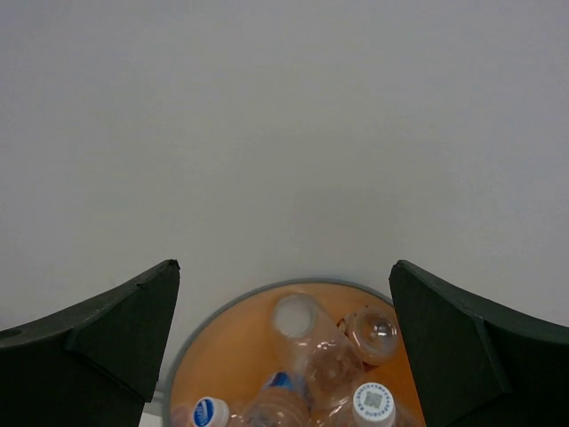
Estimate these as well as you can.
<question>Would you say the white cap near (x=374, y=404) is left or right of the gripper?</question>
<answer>right</answer>
